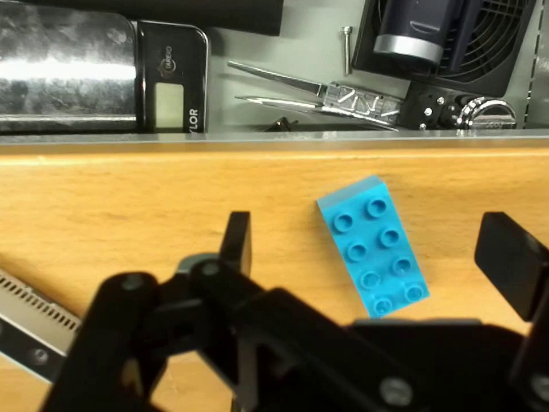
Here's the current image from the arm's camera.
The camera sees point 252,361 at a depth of 0.098 meters.
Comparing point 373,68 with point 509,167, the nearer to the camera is point 509,167.
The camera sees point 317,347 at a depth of 0.078 meters.
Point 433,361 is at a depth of 0.082 meters.
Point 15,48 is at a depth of 0.312 meters.
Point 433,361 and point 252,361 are 0.040 meters apart.
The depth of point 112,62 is 0.316 meters.
